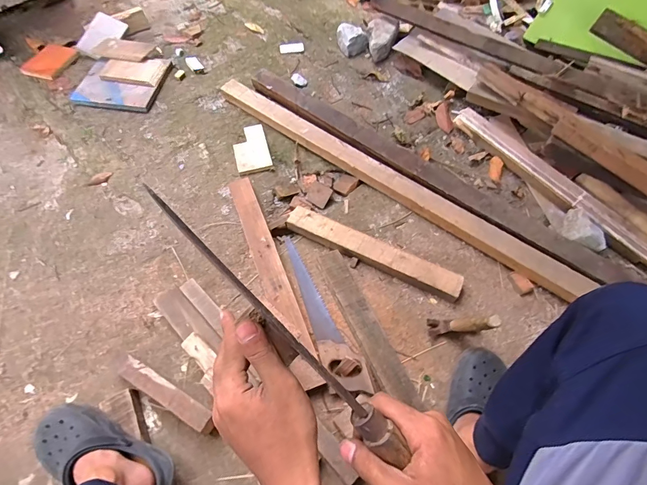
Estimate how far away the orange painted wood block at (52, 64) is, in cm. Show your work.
Opposite edges: (20, 70), (78, 52)
Real span ~ 21.3 cm
Span in the image = sqrt((78 - 20)**2 + (70 - 52)**2) = 61 px
Focal length ~ 370 px
Depth = focal length * real span / span in the image = 370 * 21.3 / 61 = 129.2 cm
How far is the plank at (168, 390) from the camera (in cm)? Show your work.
Opposite edges: (114, 358), (213, 427)
Real span ~ 24.1 cm
Span in the image = sqrt((213 - 114)**2 + (427 - 358)**2) = 121 px
Depth = focal length * real span / span in the image = 370 * 24.1 / 121 = 73.7 cm
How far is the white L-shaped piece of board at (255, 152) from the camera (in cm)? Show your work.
Opposite edges: (245, 126), (257, 172)
Real span ~ 14.0 cm
Span in the image = sqrt((257 - 245)**2 + (172 - 126)**2) = 48 px
Depth = focal length * real span / span in the image = 370 * 14.0 / 48 = 107.9 cm
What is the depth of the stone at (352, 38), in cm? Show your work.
Opposite edges: (349, 23), (349, 58)
Real span ~ 12.5 cm
Span in the image = 58 - 23 = 35 px
Depth = focal length * real span / span in the image = 370 * 12.5 / 35 = 132.1 cm
